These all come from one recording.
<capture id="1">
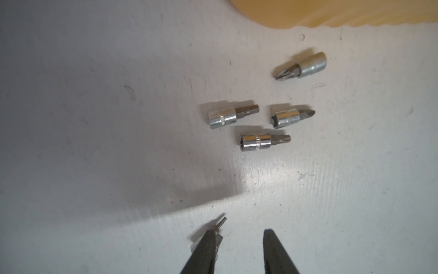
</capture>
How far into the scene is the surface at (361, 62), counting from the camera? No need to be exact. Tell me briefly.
Close to 12 centimetres.
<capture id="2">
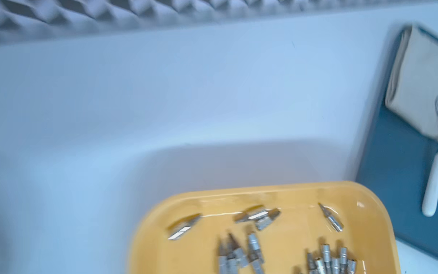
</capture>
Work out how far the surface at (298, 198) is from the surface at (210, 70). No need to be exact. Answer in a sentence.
I'd say 19 centimetres.
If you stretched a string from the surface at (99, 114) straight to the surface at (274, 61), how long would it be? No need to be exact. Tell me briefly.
About 23 centimetres, straight-line.
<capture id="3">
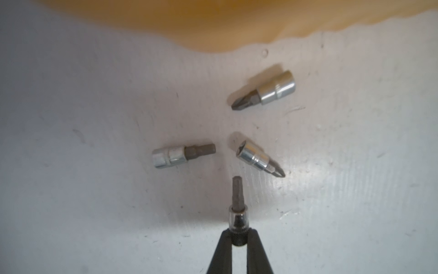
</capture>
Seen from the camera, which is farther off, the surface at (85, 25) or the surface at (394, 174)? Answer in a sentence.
The surface at (394, 174) is deeper.
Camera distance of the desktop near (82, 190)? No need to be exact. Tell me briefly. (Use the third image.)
Close to 10 centimetres.
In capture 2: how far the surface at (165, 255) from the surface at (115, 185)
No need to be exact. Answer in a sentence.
I get 9 centimetres.
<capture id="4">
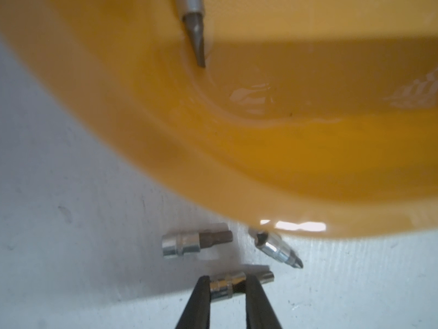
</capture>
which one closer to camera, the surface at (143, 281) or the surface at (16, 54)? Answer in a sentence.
The closer one is the surface at (16, 54).
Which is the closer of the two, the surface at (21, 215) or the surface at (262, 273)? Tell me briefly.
The surface at (21, 215), I think.
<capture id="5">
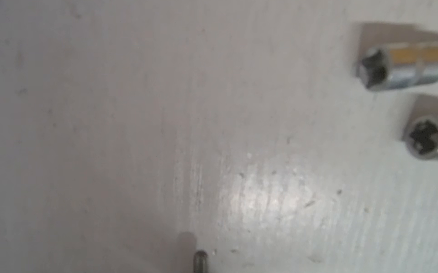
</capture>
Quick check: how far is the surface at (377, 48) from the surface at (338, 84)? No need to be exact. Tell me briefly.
Around 1 centimetre, point to point.
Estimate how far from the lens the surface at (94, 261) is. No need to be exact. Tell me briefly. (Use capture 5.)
8 centimetres, roughly.
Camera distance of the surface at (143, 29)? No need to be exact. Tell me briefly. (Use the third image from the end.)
Estimated at 7 centimetres.
